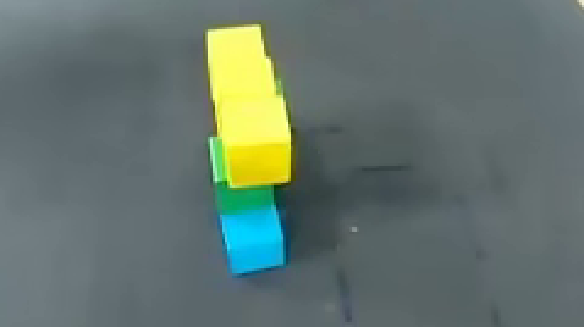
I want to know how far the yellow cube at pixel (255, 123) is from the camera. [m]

~0.230 meters.

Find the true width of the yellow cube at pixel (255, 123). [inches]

~1.2 inches.

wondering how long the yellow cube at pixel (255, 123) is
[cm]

~4.1 centimeters.

